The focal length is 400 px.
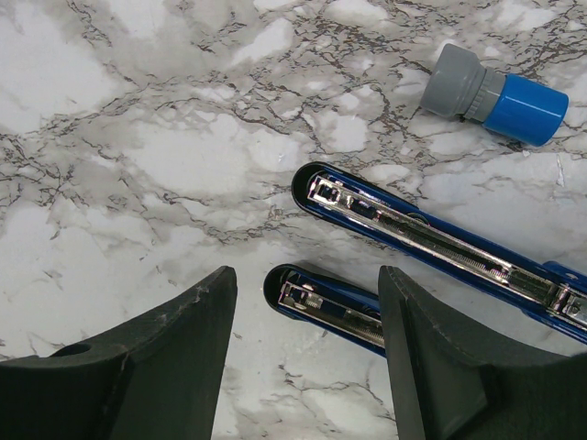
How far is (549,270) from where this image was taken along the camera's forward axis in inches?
7.09

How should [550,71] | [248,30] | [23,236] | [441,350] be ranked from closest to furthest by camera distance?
[441,350] < [550,71] < [248,30] < [23,236]

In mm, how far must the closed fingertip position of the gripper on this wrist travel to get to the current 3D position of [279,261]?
92

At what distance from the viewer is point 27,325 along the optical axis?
29.2 cm

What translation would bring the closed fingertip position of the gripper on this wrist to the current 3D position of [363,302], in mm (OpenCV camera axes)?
(32, 24, 60)

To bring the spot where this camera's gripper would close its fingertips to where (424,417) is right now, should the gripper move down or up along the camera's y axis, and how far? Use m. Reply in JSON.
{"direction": "down", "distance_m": 0.023}

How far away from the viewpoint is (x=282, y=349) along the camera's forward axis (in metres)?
0.243

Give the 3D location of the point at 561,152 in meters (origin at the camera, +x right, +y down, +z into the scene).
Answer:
(0.141, -0.035, 0.196)

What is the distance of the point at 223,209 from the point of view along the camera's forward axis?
0.813 feet

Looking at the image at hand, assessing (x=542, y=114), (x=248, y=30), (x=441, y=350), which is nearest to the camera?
(x=441, y=350)

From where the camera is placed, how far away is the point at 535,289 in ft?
0.593

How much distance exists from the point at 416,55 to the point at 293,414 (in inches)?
8.77

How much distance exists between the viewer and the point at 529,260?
0.185 meters

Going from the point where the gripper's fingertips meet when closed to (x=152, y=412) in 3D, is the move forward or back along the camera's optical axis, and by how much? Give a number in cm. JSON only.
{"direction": "back", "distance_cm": 7.1}

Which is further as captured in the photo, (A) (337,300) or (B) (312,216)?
(B) (312,216)

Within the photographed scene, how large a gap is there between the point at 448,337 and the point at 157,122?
229 mm

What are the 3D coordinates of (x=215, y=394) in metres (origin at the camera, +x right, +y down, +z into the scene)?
(-0.023, 0.052, 0.119)

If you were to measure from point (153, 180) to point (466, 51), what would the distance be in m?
0.195

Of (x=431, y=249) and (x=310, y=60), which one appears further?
(x=310, y=60)

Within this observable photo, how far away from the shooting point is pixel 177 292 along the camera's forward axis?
0.851 feet

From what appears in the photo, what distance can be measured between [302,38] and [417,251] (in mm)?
138

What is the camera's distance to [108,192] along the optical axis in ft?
0.880

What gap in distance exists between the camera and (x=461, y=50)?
0.184 metres

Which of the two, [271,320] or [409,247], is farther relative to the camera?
[271,320]

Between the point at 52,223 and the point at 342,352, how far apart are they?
0.211m

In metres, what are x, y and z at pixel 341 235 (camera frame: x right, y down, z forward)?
(0.028, 0.009, 0.229)

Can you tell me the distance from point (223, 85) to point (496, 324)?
21.0 cm
